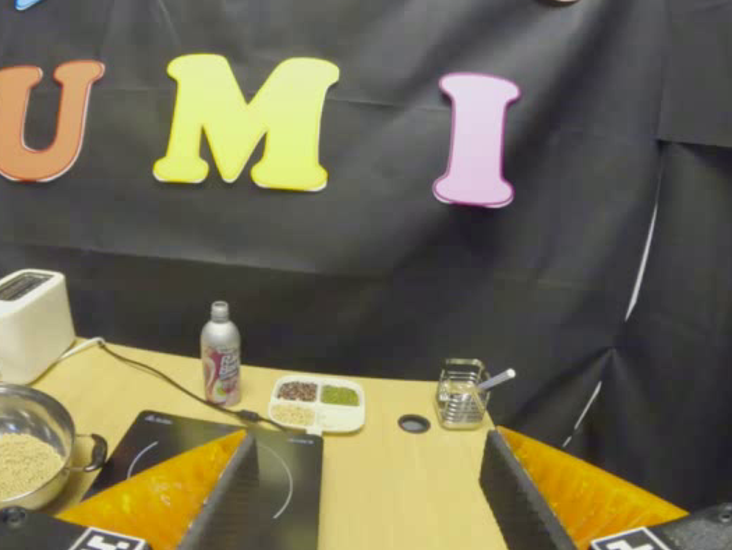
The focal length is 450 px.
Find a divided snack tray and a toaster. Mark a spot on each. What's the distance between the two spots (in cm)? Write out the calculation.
Divided snack tray: pixel (307, 408), depth ≈ 71.0 cm
Toaster: pixel (16, 314), depth ≈ 58.3 cm
Difference across the image ≈ 51.8 cm
Depth difference = 71.0 - 58.3 = 12.7 cm
Distance = √(difference across the image² + depth difference²) = √(51.8² + 12.7²) = 53.3 cm
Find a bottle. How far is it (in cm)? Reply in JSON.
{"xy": [220, 342], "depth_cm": 66.7}
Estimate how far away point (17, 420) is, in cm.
48.0
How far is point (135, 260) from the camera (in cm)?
89.0
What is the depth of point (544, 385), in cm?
97.1
